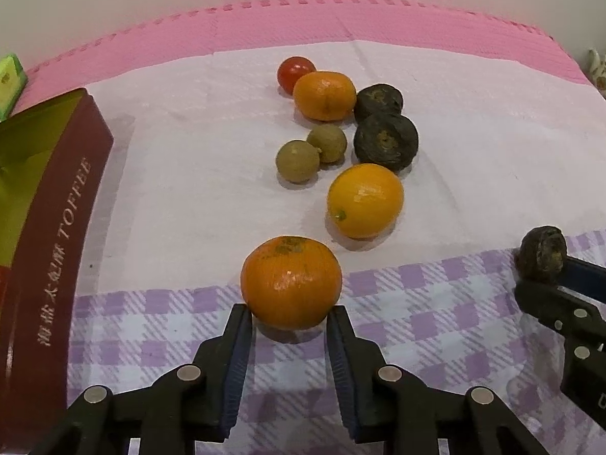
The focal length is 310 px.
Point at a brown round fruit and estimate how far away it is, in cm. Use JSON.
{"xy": [298, 158], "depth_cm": 16.6}
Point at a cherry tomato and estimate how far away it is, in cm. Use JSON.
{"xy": [292, 69], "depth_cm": 21.0}
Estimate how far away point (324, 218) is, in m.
0.17
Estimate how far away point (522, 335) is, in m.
0.12
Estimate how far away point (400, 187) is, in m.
0.15
